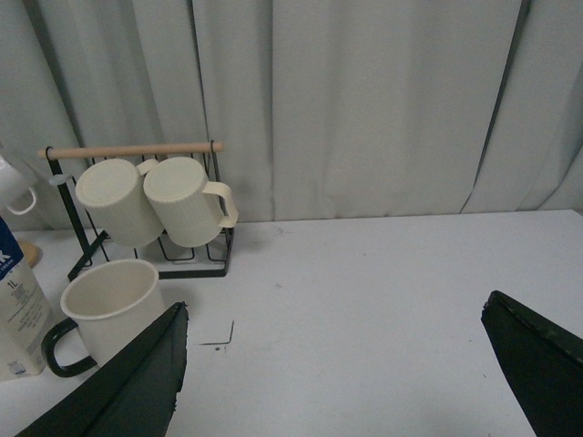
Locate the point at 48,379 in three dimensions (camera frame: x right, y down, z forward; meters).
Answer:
(-0.262, 0.168, 0.386)

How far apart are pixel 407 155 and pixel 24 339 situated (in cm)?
55.6

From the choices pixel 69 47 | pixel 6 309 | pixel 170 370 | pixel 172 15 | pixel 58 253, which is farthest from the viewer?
pixel 58 253

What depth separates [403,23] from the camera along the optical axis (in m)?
0.47

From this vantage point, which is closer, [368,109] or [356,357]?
[356,357]

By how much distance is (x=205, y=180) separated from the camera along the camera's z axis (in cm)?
43.8

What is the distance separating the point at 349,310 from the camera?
46.2cm

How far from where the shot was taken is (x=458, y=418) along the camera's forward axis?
336 millimetres

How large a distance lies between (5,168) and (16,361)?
25.7 centimetres

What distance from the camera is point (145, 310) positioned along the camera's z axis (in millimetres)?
364

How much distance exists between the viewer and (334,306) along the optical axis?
1.540ft

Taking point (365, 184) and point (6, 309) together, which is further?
point (365, 184)

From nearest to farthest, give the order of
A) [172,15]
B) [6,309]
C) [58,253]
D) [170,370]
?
1. [170,370]
2. [6,309]
3. [172,15]
4. [58,253]

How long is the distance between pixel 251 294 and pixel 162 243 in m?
0.17

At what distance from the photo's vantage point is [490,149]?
0.57 meters

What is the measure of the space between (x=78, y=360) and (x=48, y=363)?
2.56 inches

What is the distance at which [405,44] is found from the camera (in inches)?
19.00

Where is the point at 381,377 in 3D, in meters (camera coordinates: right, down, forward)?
(0.093, 0.162, 0.378)

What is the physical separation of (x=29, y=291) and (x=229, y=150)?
1.029ft

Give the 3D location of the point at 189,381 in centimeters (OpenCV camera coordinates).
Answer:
(-10.8, 16.7, 37.8)

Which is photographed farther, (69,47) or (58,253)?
(58,253)

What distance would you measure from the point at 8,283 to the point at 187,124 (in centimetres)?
29.4

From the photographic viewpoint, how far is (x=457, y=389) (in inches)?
14.29
